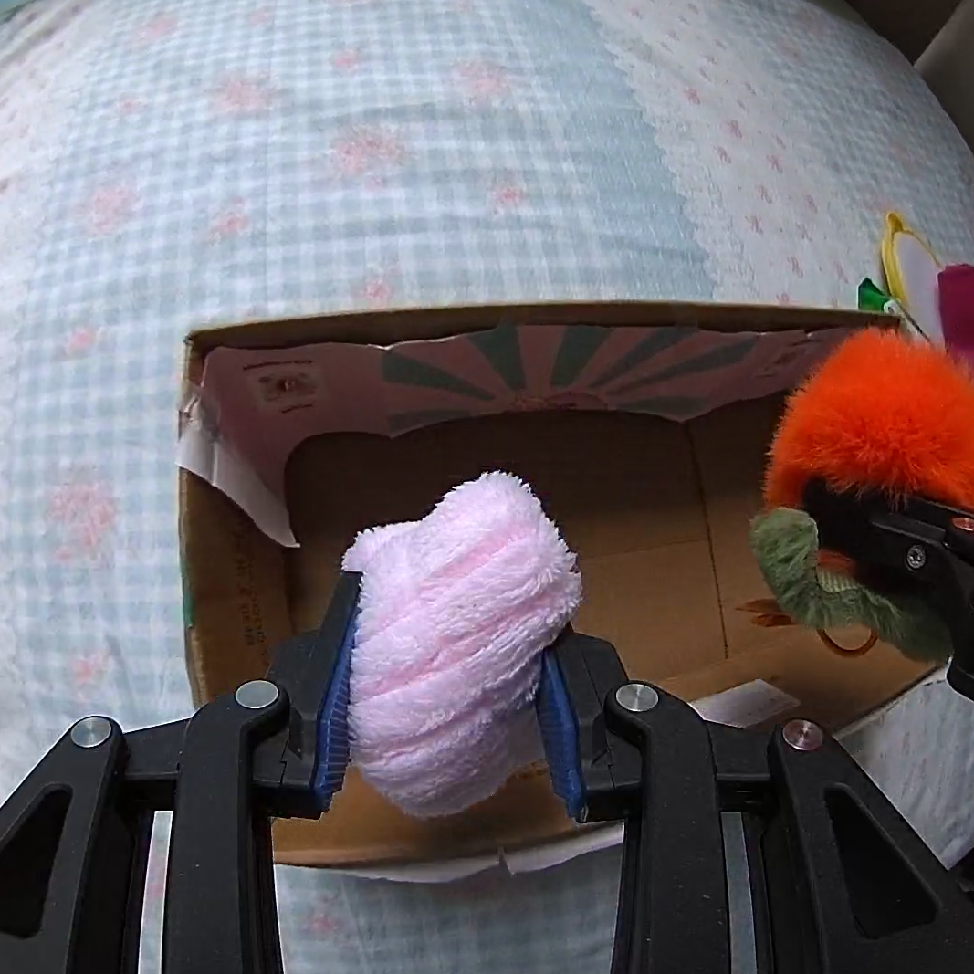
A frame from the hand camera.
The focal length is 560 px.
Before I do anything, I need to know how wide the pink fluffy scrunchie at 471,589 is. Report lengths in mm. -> ~34 mm.
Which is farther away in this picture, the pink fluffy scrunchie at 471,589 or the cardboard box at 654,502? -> The cardboard box.
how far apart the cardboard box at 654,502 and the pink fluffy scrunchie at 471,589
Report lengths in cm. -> ~20.3 cm.
